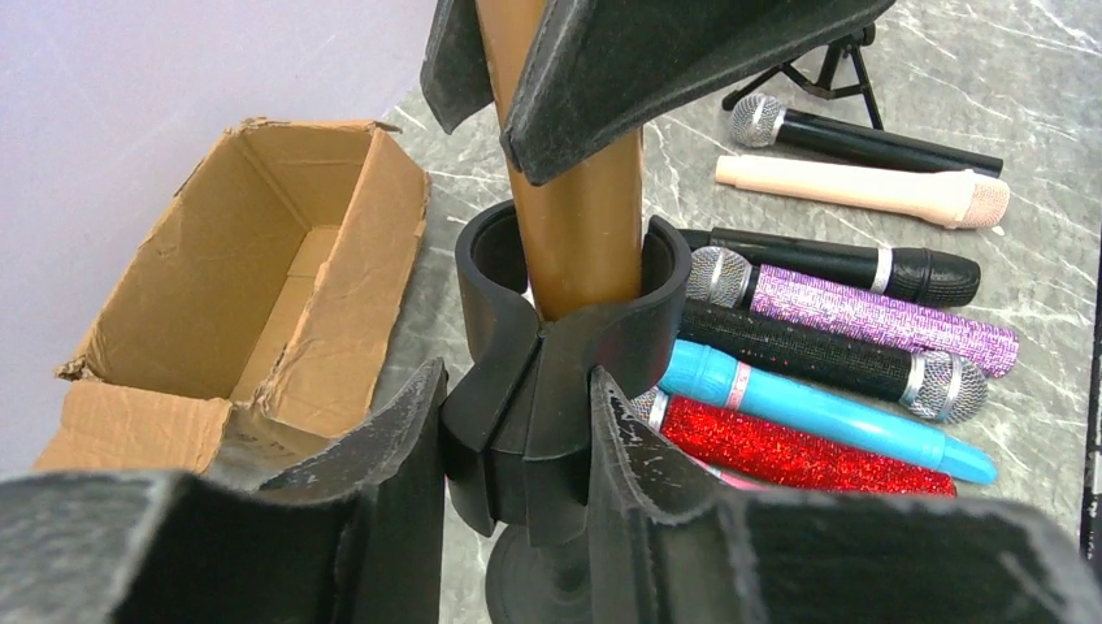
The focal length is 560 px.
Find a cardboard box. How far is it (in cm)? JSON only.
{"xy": [231, 351], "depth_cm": 48.0}
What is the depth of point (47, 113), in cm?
39.3
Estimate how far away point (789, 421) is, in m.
0.391
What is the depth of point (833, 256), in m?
0.450
